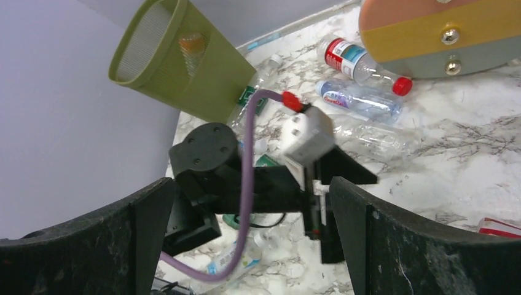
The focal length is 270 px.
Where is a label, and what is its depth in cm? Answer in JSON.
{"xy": [344, 53], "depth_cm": 54.2}
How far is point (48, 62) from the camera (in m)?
0.70
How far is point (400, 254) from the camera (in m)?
0.08
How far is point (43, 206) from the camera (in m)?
0.67
